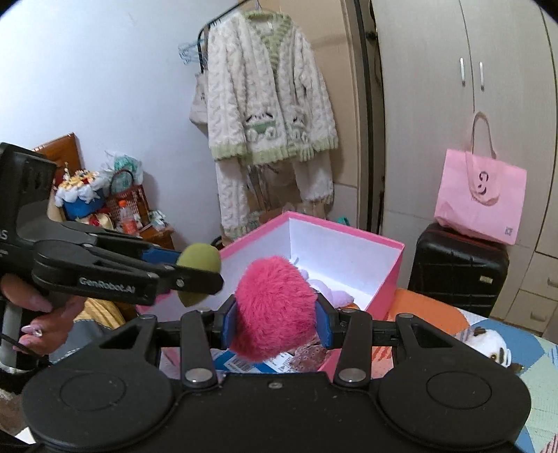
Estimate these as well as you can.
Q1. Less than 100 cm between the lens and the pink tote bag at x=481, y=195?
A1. Yes.

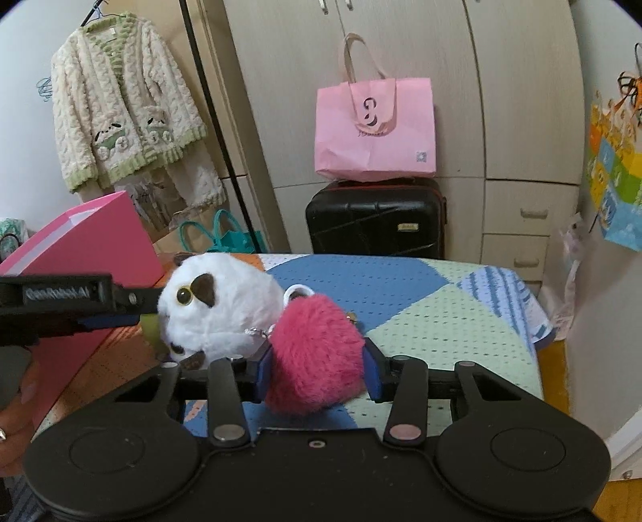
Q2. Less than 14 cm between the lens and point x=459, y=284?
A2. No.

